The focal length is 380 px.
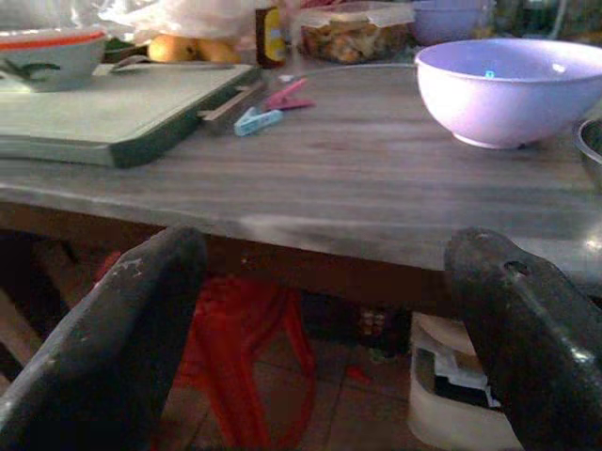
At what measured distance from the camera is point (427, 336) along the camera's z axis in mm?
683

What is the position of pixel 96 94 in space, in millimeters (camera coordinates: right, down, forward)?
(-249, -155, 449)

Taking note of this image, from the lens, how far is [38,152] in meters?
0.327

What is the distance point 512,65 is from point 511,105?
0.103 metres

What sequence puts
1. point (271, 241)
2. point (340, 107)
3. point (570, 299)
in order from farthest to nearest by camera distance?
point (340, 107) > point (271, 241) > point (570, 299)

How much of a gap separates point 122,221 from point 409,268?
21.0 cm

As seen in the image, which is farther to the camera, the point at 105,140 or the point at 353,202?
the point at 105,140

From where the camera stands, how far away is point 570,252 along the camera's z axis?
198 millimetres

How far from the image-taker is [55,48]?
43.6cm

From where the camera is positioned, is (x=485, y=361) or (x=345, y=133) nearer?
(x=485, y=361)

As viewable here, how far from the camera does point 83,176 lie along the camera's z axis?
12.22 inches

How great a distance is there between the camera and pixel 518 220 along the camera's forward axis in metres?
0.225

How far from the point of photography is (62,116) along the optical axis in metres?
0.378

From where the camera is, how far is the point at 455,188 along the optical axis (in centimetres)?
25.8

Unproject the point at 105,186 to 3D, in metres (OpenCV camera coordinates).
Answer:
(-0.156, -0.030, 0.295)

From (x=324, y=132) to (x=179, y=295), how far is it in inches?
11.70

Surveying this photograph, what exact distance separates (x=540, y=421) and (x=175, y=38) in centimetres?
62.5

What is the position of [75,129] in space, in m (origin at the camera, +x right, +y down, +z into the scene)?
(-0.210, -0.087, 0.344)

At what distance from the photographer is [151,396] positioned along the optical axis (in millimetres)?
69

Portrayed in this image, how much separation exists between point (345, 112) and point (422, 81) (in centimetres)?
11.5

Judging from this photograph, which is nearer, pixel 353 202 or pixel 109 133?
pixel 353 202

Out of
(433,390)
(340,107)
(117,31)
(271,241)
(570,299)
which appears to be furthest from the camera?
(433,390)

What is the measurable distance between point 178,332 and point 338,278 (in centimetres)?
17.3
